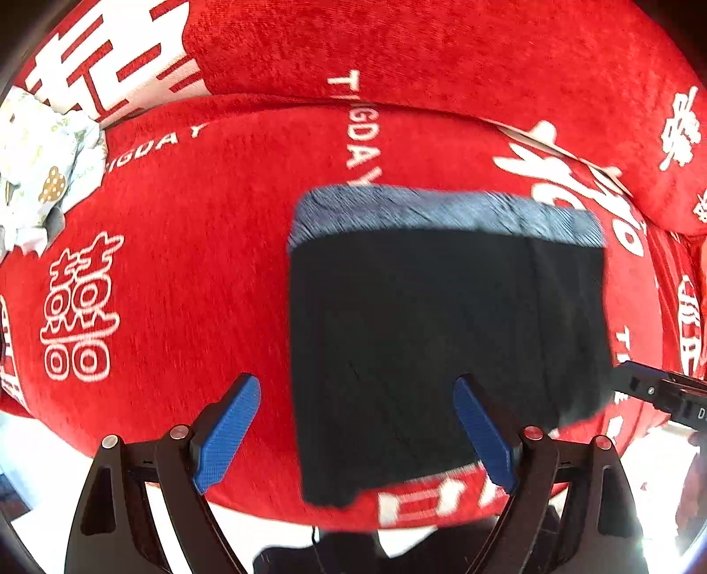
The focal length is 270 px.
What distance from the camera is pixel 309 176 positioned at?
25.2 cm

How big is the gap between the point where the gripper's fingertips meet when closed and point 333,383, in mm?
23

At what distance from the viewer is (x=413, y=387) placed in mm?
143

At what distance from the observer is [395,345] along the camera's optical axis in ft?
0.488

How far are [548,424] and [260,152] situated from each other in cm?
35.9

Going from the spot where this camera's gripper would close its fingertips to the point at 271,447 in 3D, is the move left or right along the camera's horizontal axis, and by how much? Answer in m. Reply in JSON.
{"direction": "left", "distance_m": 0.069}

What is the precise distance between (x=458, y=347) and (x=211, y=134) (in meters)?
0.330

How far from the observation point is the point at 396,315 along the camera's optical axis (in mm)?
153

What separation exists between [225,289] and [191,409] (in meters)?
0.119

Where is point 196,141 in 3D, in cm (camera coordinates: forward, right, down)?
(24.5, -18.2, -18.6)

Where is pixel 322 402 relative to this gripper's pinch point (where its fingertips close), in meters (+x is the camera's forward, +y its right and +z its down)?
(0.017, -0.015, 0.025)

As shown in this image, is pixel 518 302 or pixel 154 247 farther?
pixel 154 247

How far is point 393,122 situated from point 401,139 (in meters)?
0.029

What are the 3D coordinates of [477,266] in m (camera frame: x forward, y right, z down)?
(0.160, 0.081, -0.020)

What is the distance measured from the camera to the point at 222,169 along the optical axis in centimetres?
24.6

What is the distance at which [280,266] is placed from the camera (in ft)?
0.765

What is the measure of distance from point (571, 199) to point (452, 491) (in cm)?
39.8

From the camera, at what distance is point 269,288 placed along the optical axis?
0.752 ft

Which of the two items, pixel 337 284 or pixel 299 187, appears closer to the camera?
pixel 337 284

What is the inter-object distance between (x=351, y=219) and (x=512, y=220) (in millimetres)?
118

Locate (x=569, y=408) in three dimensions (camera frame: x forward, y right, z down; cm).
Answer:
(14.1, 16.4, 8.2)

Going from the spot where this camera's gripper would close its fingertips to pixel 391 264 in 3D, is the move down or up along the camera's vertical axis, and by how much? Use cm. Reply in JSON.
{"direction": "up", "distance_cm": 5.5}

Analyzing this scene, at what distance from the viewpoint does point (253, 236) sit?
0.776ft

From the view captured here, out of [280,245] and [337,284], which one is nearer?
[337,284]

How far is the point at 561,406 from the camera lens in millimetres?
141
